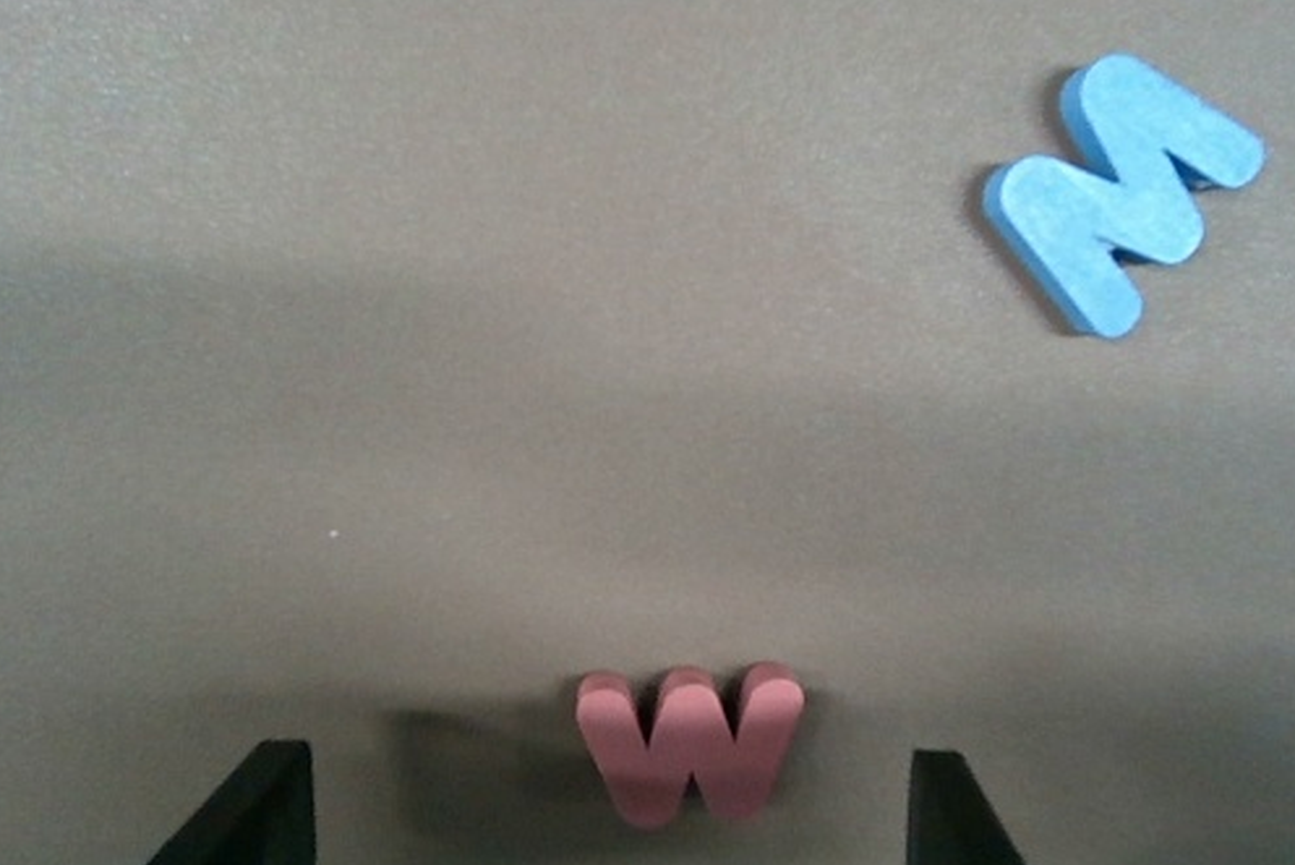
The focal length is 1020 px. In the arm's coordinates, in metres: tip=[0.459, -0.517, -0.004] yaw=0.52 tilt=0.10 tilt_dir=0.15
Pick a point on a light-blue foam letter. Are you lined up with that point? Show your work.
Light-blue foam letter: at (1152, 142)
Spot straight below the gripper: (612, 799)
Offset right in the image ≈ 0.085 m
Offset up in the image ≈ 0.104 m
Image right, in the arm's axes = (cos(yaw), sin(yaw)) = (cos(0.52), sin(0.52)) = (0.868, 0.497)
Image up, in the arm's axes = (-sin(yaw), cos(yaw)) = (-0.497, 0.868)
Move = offset right * image right + offset up * image up = 0.085 * (0.868, 0.497) + 0.104 * (-0.497, 0.868) = (0.022, 0.133) m
New position = tip + move = (0.459, -0.517) + (0.022, 0.133) = (0.481, -0.384) m
Length of the move = sqrt(0.022^2 + 0.133^2) = 0.135 m
Lined up (within 0.02 m)? 0.135 >= 0.02, so no
